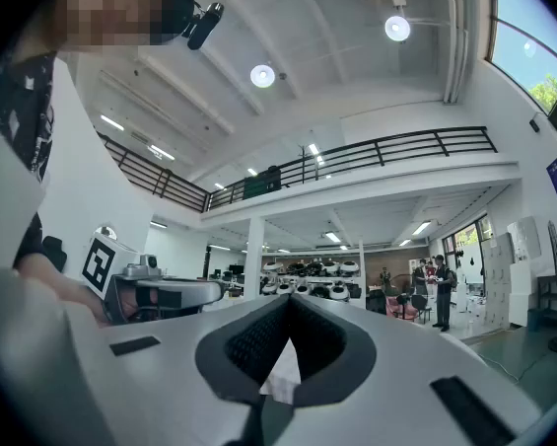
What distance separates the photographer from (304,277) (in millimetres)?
2505

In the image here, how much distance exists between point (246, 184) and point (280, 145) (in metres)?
2.71

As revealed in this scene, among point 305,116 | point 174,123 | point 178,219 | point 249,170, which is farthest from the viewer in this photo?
point 249,170

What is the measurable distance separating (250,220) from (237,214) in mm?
576

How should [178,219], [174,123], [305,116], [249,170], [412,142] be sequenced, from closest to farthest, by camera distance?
1. [412,142]
2. [305,116]
3. [178,219]
4. [174,123]
5. [249,170]

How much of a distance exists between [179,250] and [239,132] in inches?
205.24

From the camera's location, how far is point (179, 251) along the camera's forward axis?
206.61 inches

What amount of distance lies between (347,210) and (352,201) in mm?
1132

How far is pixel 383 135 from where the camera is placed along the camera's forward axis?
2.64 m

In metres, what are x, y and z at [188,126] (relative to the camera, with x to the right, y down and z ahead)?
(-3.971, -4.140, 5.377)

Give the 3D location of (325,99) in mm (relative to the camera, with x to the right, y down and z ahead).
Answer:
(1358, -3771, 3603)

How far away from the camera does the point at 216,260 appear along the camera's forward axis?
9037 millimetres

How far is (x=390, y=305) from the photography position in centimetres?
284.7

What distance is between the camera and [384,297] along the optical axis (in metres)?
2.52

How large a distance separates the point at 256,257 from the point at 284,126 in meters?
3.97

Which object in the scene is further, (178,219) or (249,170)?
(249,170)

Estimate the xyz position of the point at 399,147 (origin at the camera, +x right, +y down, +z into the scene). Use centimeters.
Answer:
(241.1, -154.2, 225.0)

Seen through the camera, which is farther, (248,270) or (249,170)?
(249,170)

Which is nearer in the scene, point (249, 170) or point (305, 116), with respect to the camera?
point (305, 116)

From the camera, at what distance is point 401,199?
2.63 meters

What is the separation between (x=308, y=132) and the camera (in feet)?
16.61

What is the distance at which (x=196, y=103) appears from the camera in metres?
4.15

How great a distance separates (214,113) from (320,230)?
5.94 m
